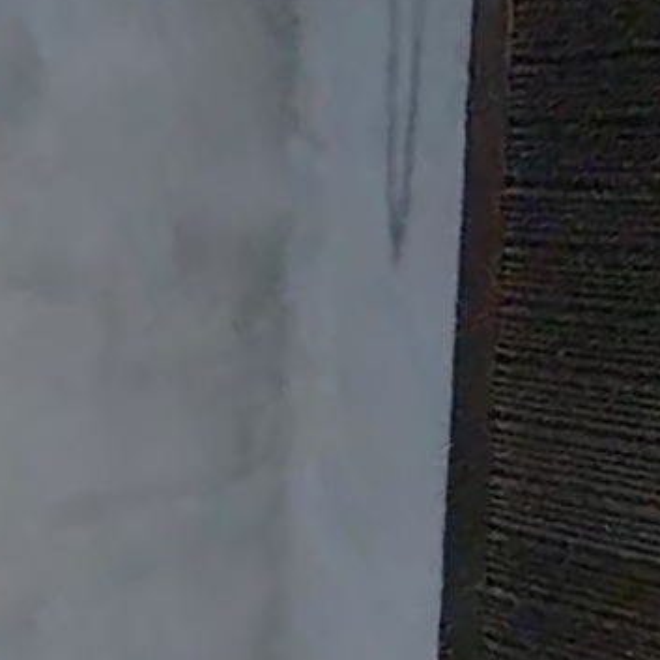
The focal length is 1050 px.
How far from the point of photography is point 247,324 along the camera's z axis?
4.329 ft

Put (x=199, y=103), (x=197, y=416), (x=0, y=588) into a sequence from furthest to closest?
1. (x=197, y=416)
2. (x=199, y=103)
3. (x=0, y=588)

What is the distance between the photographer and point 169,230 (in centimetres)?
125.8

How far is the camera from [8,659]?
1.05 metres

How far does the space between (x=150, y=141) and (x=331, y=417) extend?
16.60 inches

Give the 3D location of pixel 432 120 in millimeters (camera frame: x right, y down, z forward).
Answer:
(135, -275, 1386)

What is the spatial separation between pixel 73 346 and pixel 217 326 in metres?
0.24

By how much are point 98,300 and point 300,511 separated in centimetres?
42.3

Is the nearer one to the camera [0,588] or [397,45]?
[0,588]

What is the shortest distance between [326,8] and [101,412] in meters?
0.58

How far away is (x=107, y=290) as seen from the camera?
1154mm

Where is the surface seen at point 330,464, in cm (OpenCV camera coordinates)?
(0.0, 17.7, 137.5)

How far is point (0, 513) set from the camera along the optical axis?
41.93 inches

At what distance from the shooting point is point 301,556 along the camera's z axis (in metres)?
1.39

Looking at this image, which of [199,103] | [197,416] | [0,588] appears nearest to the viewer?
[0,588]

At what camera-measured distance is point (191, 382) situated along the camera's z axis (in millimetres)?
1320

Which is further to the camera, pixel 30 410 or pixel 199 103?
pixel 199 103

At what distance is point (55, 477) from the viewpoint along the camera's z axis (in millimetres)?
1136

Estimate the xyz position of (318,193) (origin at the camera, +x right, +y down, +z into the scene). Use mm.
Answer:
(-14, -166, 1281)

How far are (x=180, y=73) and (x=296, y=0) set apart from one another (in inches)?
6.92

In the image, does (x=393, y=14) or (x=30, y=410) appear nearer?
(x=30, y=410)

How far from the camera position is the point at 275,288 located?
1.31m

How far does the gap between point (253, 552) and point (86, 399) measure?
0.34m
